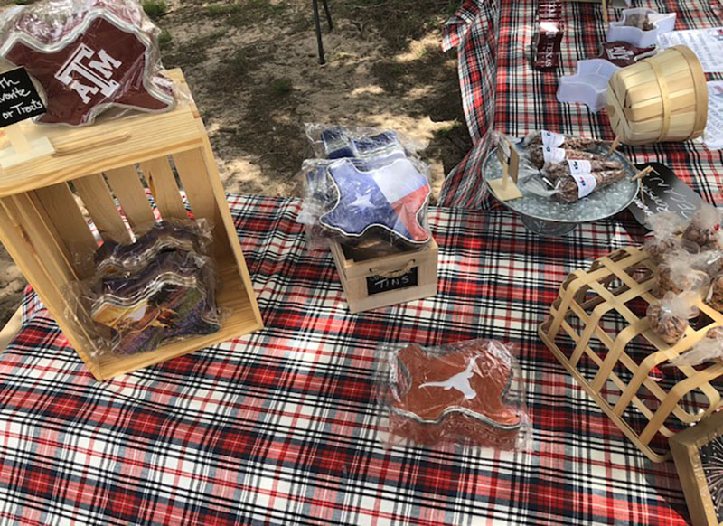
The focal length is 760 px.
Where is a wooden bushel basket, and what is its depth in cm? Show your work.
Pixel: (659, 98)
Opposite edges: (611, 125), (704, 74)
Size in pixels = √((704 - 611)² + (125 - 74)²) = 106 px
Physical size ≈ 22.2 cm
Depth = focal length × physical size / size in pixels = 760 × 22.2 / 106 = 159.2 cm
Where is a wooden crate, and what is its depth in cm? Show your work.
Pixel: (386, 277)
Opposite edges: (341, 279), (436, 273)
Size in pixels = √((436 - 341)² + (279 - 273)²) = 95 px
Physical size ≈ 16.9 cm
Depth = focal length × physical size / size in pixels = 760 × 16.9 / 95 = 135.2 cm
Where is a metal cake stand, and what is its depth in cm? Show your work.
Pixel: (567, 212)
Opposite edges: (492, 194), (633, 198)
Size in pixels = √((633 - 492)² + (198 - 194)²) = 141 px
Physical size ≈ 26.7 cm
Depth = focal length × physical size / size in pixels = 760 × 26.7 / 141 = 143.9 cm
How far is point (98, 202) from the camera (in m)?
1.362
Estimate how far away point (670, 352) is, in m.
1.075
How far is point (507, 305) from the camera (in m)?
1.375
